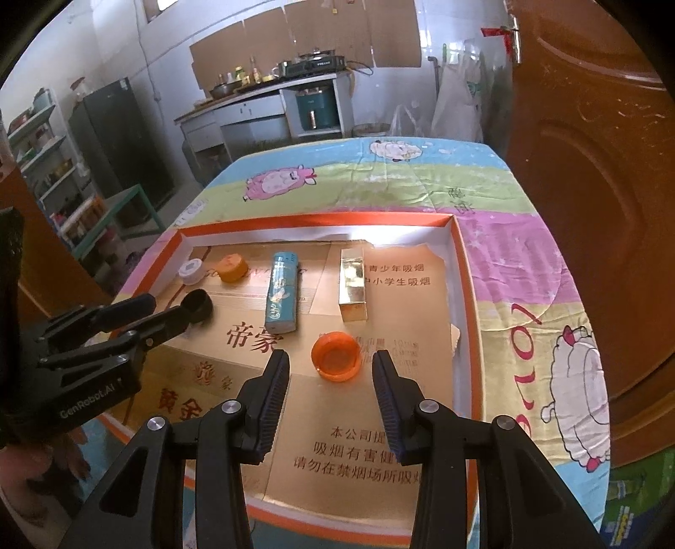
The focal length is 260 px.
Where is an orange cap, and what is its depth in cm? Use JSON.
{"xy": [336, 356], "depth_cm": 15.8}
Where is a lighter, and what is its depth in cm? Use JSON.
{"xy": [282, 292], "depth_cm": 19.4}
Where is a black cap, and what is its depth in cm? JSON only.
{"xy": [198, 305], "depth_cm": 20.6}
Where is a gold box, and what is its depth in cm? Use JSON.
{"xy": [352, 284], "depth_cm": 18.0}
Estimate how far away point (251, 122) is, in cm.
158.0
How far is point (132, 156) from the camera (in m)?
1.688
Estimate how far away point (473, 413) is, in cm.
11.1
